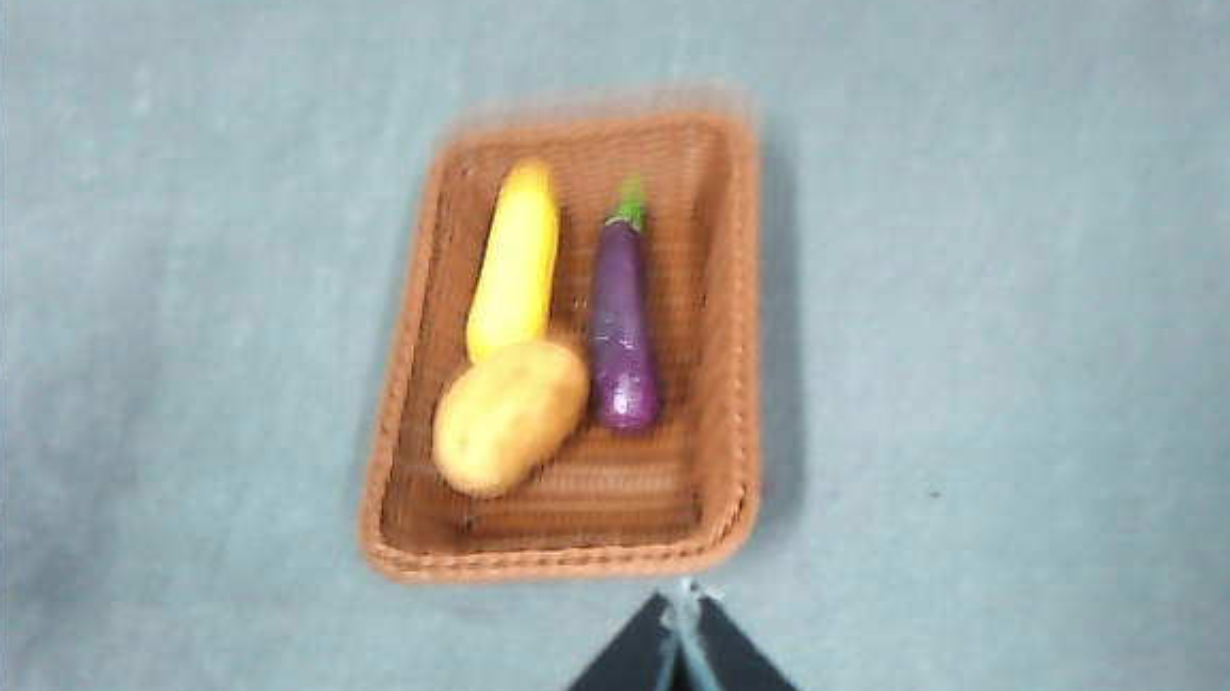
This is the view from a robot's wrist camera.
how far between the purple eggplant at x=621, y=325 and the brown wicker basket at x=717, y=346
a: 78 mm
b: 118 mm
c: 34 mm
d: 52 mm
d
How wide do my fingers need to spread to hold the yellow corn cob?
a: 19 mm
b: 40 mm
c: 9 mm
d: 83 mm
b
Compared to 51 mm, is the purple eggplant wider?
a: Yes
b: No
b
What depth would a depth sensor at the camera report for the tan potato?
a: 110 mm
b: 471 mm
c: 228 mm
b
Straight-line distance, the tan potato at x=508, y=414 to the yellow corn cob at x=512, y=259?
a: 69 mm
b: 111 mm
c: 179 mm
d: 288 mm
b
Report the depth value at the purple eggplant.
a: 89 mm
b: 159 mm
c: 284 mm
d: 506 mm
d
